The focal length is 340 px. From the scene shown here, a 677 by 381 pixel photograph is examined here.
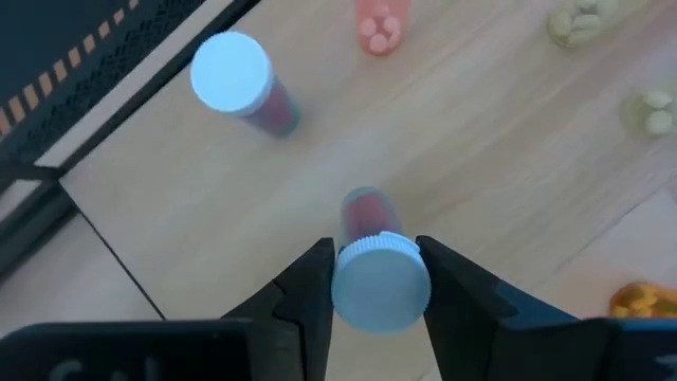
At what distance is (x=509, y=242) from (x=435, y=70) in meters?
0.088

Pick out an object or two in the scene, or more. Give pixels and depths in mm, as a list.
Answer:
- orange bottle [642, 302]: 194 mm

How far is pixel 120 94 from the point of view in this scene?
0.591ft

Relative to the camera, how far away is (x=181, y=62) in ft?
0.578

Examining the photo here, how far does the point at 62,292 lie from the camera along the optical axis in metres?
0.219

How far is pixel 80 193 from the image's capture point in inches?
6.81

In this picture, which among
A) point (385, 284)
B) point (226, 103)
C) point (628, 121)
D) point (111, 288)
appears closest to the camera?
point (385, 284)

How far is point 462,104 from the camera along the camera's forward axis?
16.0 cm

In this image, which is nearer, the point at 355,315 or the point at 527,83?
the point at 355,315

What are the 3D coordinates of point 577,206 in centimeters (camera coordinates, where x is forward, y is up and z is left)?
(15.7, -0.6, -10.9)

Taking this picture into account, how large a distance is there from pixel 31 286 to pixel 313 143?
0.707 ft

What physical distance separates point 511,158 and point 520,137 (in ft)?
0.035

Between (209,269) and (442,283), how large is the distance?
0.125 metres

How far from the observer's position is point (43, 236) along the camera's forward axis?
0.210 meters

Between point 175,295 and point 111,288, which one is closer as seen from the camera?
point 175,295

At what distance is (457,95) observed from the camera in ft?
0.526

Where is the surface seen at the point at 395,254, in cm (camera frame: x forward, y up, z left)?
(8.6, -1.5, -1.3)

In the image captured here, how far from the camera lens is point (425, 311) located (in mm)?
91
